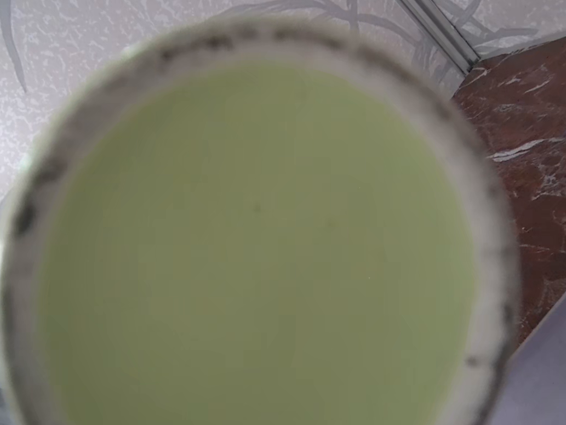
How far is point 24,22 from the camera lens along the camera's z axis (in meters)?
0.60

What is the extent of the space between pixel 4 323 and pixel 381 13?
0.80 metres

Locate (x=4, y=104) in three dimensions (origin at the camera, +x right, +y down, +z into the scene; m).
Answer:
(-0.478, -0.172, 0.616)

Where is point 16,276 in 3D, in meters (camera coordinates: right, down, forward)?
(-0.045, 0.010, 0.060)

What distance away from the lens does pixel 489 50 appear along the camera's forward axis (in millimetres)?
714

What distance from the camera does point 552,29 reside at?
59.3 cm

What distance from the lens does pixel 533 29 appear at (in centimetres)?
61.4

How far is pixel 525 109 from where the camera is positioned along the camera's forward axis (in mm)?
510

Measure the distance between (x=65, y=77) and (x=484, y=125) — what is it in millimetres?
682

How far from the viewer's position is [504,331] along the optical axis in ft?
0.24

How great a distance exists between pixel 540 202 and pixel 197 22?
56.9 centimetres

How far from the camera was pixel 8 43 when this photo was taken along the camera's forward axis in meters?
0.60

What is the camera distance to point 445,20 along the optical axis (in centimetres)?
72.0

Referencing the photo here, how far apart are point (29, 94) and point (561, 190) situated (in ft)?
2.53

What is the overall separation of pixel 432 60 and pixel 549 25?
7.96 inches

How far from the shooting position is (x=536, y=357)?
30.5cm

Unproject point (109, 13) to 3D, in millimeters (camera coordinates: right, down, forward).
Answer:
(-296, -315, 627)
